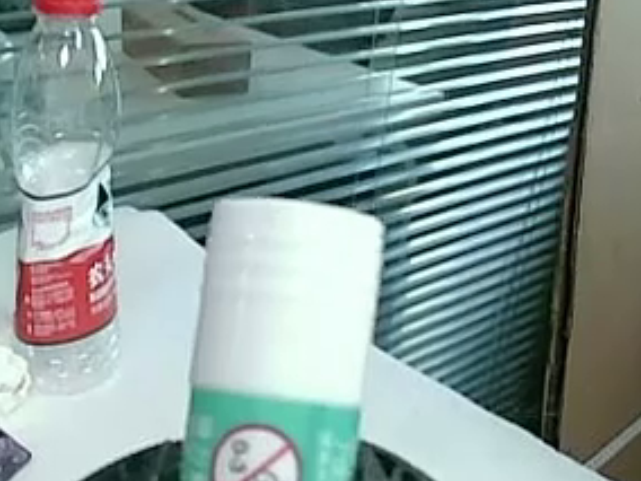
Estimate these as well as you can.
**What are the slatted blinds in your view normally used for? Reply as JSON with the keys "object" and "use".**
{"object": "blinds", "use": "controlling light and privacy at a window"}

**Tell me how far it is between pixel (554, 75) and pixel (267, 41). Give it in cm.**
43.5

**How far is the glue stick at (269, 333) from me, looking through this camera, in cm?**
12.6

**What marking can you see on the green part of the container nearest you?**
It has a round symbol with a red border and a red diagonal line through it.

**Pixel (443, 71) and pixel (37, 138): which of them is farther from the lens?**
pixel (443, 71)

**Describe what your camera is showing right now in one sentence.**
A white-capped container with a green label is in the foreground over a white tabletop, with a red-capped plastic bottle to the left and window blinds behind.

